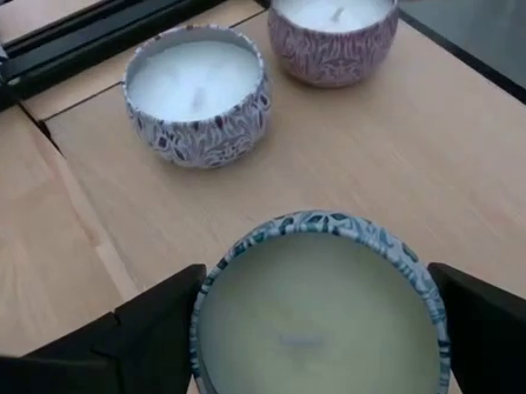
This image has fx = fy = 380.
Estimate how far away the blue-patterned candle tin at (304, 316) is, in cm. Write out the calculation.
Actual size: about 5.6 cm
Edge pixels: (192, 316), (445, 316)
Size in the image = 445 - 192 = 253 px
Distance = focal length * actual size / size in the image = 380 * 5.6 / 253 = 8.4 cm
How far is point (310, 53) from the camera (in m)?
0.170
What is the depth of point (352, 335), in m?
0.087
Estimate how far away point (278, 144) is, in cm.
17.8
